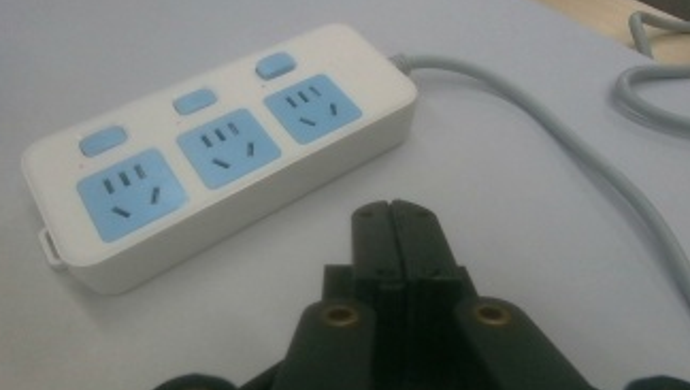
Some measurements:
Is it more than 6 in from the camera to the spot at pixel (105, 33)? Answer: yes
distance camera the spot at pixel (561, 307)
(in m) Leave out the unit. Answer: 0.194
